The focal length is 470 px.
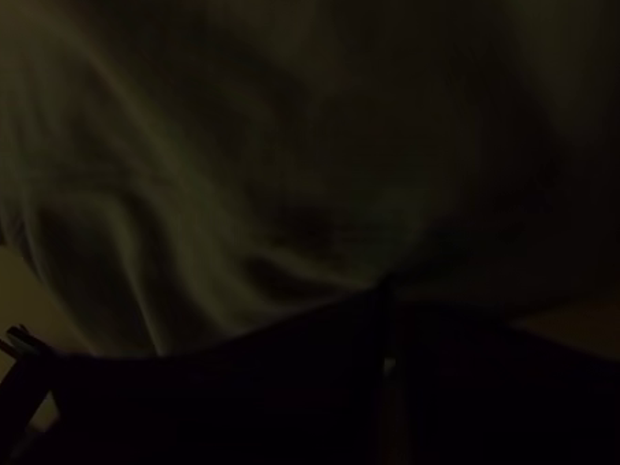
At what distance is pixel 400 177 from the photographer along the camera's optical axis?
82 mm

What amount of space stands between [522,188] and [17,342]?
1.022 ft

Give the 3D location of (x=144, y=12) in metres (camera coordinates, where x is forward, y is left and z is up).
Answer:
(0.073, 0.031, 0.037)

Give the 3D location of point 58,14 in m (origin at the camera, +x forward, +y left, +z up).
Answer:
(0.078, 0.053, 0.041)

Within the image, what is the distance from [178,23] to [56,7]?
32 mm

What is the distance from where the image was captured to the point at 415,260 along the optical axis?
8.1 cm

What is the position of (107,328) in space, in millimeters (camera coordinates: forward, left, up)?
(145, 68, -33)

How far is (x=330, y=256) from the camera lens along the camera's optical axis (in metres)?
0.087

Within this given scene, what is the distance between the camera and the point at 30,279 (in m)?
0.188

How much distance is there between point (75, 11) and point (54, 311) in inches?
6.43

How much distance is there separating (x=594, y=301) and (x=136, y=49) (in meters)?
0.110

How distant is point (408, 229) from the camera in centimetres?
7.8

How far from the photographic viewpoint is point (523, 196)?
76mm

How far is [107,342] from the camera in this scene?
0.147 m

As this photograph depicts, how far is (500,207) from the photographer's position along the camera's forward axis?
0.079 meters

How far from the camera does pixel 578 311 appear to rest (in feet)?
0.308

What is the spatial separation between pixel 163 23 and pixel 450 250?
0.208ft
